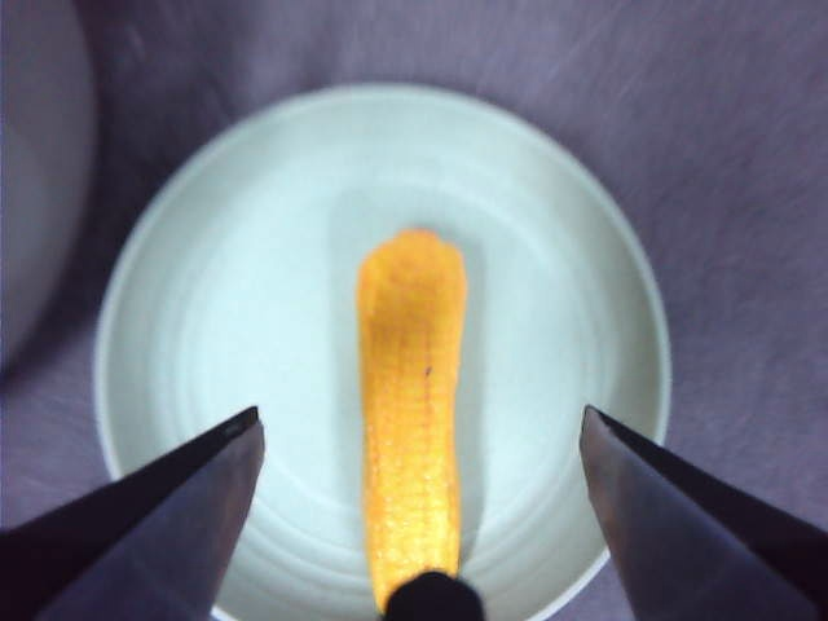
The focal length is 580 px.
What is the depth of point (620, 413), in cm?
21.8
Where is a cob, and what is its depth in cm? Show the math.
Location: (412, 408)
Endpoints: (411, 229), (411, 577)
Size in the image = 577 - 229 = 348 px
Actual size ~ 11.6 cm
Distance = focal length * actual size / size in the image = 580 * 11.6 / 348 = 19.3 cm
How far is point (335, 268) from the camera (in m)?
0.23
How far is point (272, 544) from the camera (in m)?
0.22
